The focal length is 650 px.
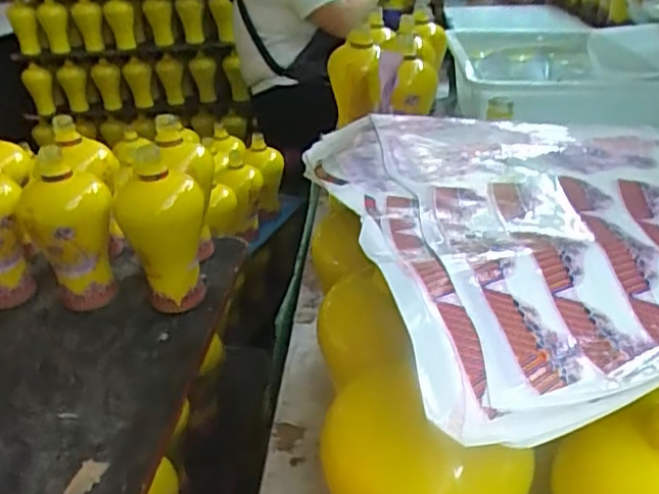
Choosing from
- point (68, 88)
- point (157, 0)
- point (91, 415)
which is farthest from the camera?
point (68, 88)

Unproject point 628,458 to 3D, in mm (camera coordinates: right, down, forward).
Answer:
(139, 99, 300)

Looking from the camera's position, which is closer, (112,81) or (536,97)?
(536,97)

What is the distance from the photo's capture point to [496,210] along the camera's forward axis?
0.43 m

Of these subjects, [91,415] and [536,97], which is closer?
[91,415]

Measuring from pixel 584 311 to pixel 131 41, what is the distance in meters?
1.80

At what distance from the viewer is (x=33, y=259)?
0.94m

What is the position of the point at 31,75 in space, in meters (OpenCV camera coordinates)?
(-0.900, -0.520, 1.988)

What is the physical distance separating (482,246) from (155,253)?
1.684ft

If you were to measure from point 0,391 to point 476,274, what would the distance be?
0.61 m

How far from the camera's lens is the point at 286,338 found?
2.254 feet

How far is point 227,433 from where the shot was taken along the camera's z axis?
93.9 centimetres

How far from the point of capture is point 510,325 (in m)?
0.32

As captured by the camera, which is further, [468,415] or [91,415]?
[91,415]

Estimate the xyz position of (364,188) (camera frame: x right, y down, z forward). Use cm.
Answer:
(2.6, -4.3, 48.0)

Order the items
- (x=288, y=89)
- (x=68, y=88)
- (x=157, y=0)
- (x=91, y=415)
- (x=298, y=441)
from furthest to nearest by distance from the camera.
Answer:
(x=68, y=88), (x=157, y=0), (x=288, y=89), (x=91, y=415), (x=298, y=441)

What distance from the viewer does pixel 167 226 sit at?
77.8cm

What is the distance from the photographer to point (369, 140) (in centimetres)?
55.3

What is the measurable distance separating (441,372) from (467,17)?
838 mm

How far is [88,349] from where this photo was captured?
78.3cm

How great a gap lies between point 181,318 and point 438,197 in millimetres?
475

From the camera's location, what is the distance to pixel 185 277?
826mm

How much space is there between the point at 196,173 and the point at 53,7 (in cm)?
130.8
